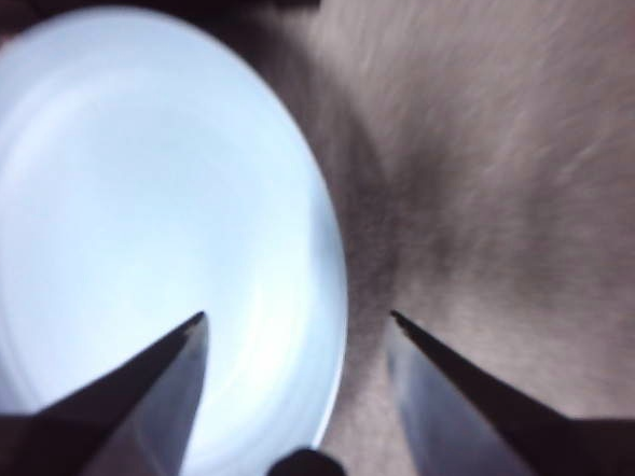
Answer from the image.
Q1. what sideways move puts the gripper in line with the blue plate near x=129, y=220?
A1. 0.074 meters left

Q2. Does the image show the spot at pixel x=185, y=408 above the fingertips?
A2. no

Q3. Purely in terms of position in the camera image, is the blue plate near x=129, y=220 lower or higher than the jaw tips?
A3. higher

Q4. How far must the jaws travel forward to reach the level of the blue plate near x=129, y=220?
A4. about 0.087 meters

